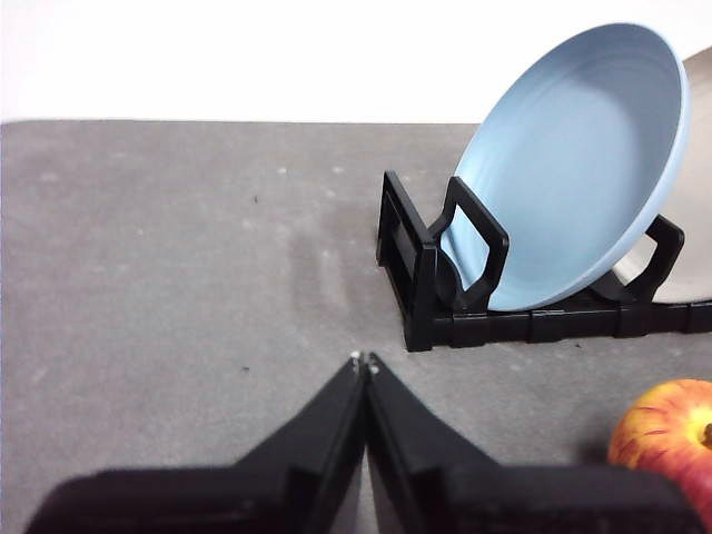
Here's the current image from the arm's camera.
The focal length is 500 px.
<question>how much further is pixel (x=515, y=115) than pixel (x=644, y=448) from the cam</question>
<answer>Close to 0.214 m.</answer>
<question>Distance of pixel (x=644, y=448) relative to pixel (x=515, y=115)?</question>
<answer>About 0.291 m.</answer>
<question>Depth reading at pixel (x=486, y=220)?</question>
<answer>0.334 m or so.</answer>
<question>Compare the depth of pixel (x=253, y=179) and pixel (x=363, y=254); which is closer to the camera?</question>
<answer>Pixel (x=363, y=254) is closer to the camera.</answer>
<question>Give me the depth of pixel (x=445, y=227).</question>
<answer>Somewhere near 0.409 m.</answer>
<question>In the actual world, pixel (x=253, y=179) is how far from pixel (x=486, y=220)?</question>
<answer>0.316 m</answer>
